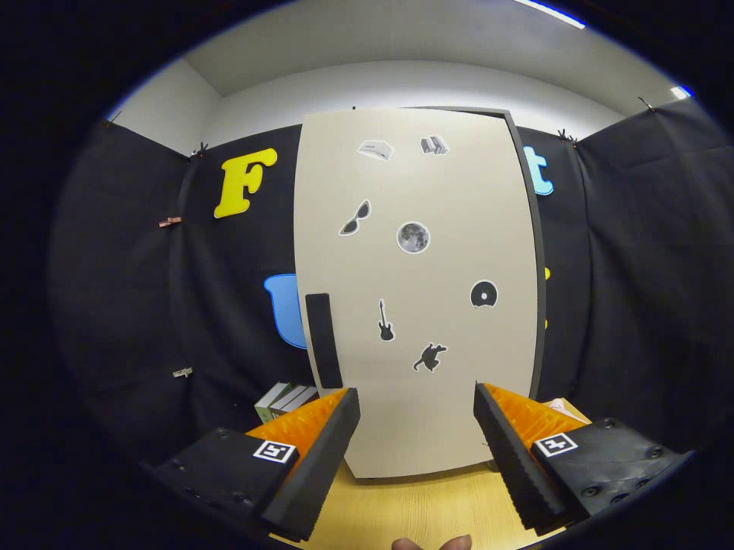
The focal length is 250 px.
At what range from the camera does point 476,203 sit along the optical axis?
1.020ft

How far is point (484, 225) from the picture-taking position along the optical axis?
0.311 meters

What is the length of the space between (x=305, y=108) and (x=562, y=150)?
48.79 inches

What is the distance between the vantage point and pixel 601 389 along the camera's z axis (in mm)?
637

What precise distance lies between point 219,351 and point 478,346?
98.5 cm

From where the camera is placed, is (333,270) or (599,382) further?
(599,382)

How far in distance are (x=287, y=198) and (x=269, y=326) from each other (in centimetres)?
53.6

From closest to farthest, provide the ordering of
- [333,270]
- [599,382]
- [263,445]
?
[263,445] → [333,270] → [599,382]

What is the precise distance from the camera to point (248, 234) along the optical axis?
0.871m

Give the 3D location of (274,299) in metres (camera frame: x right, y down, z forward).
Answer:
(-0.330, 0.092, 0.840)

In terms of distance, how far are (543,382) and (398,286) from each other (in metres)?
1.059

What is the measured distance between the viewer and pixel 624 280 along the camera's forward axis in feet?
1.947

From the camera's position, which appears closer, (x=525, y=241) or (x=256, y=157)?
(x=525, y=241)

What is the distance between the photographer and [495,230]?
31.2 cm

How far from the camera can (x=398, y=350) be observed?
30.5 cm

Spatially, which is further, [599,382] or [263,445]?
[599,382]

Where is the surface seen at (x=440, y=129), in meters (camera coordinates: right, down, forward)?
(0.098, -0.256, 0.308)

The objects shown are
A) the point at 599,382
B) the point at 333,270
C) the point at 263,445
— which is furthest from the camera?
the point at 599,382

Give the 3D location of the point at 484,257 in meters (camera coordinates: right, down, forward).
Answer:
(0.157, -0.029, 0.311)

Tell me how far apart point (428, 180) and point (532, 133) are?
1008mm

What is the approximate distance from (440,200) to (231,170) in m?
0.994

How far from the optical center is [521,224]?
313mm

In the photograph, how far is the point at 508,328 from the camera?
0.310m
